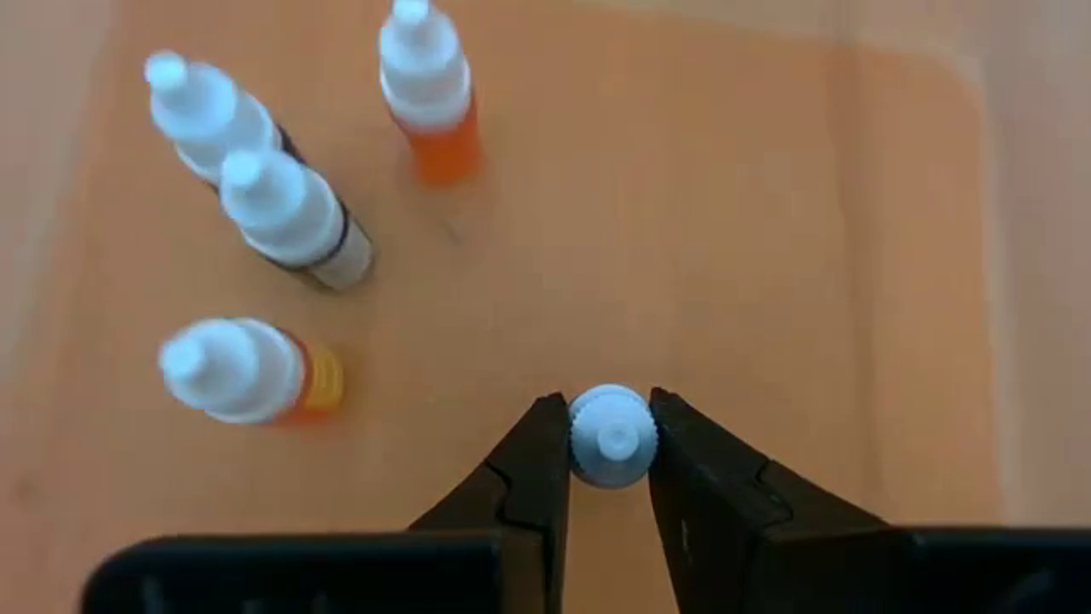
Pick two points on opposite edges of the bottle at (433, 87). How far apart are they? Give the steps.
True size ≈ 1.7 cm
Endpoints: (386, 104), (469, 76)
Apparent size = sqrt((469 - 386)^2 + (104 - 76)^2) = 88 px
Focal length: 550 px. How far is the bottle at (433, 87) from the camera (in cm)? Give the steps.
Depth = focal length * true size / apparent size = 550 * 1.7 / 88 = 10.6 cm
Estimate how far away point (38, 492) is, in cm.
11.8
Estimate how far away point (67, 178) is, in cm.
13.0
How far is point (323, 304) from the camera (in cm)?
13.0
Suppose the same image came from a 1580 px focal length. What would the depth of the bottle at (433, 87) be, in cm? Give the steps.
Depth = focal length * true size / apparent size = 1580 * 1.7 / 88 = 30.5 cm
